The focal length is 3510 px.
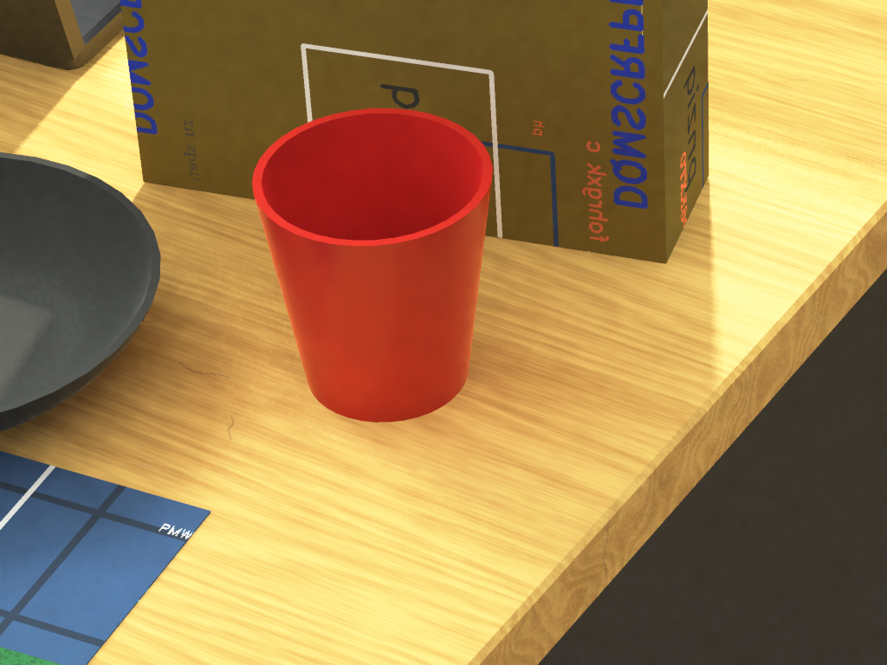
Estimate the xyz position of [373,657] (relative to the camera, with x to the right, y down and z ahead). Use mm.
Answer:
(-21, 98, 1055)

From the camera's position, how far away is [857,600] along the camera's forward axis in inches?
69.90

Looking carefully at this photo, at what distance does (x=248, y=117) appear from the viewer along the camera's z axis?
4.026 ft

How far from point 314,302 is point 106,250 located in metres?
0.111

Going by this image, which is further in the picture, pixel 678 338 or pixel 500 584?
pixel 678 338

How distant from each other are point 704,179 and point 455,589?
227 millimetres

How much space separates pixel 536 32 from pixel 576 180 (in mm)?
59

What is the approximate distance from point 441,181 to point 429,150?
11mm

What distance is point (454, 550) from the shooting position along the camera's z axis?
1.093m

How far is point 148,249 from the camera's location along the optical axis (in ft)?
3.844

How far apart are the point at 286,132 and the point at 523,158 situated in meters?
0.087

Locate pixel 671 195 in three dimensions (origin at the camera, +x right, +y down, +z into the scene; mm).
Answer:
(78, -47, 1196)

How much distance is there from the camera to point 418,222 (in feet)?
3.813

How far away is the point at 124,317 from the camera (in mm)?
1167

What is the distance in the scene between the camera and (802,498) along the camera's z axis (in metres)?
1.757

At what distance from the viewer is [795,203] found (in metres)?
1.230

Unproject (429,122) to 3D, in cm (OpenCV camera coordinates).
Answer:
(-0.5, -6.8, 114.2)

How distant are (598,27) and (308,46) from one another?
0.107m

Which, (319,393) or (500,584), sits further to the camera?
(319,393)

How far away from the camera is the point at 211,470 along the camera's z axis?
3.708 ft
